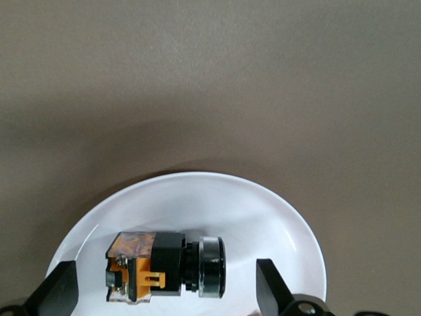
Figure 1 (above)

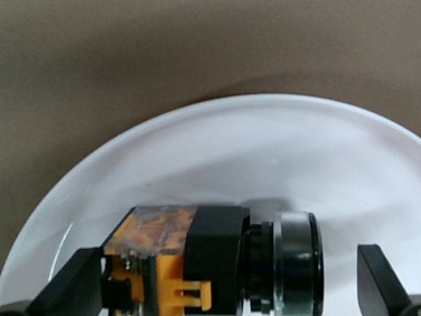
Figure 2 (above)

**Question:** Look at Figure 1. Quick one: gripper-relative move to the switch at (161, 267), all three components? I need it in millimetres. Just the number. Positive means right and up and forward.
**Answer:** (-3, -3, +4)

